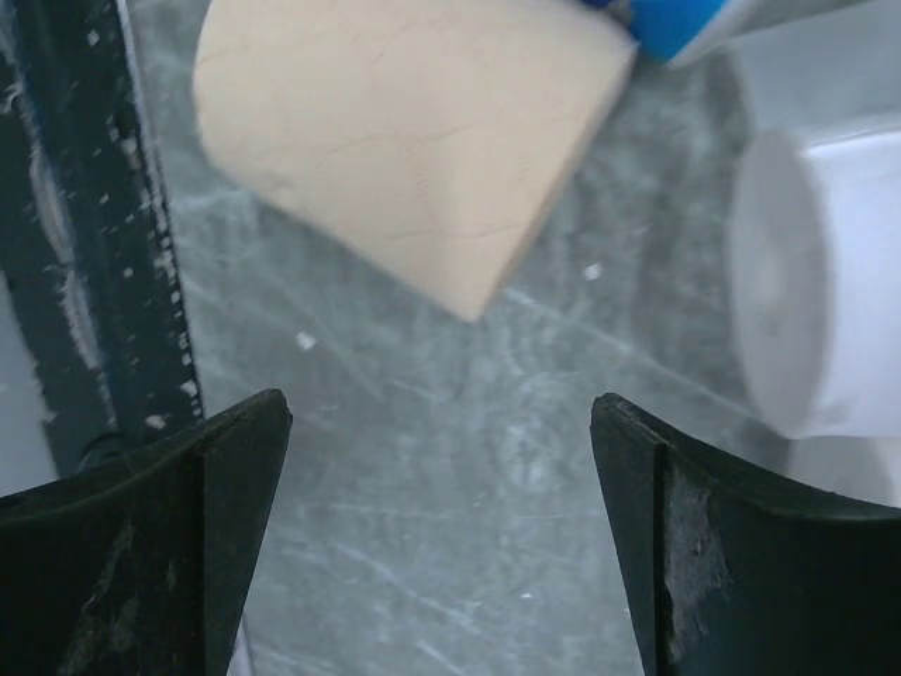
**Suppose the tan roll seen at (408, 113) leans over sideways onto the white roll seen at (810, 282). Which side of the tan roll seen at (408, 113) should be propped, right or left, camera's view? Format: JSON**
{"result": "right"}

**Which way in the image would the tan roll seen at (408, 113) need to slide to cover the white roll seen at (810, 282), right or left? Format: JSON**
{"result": "right"}

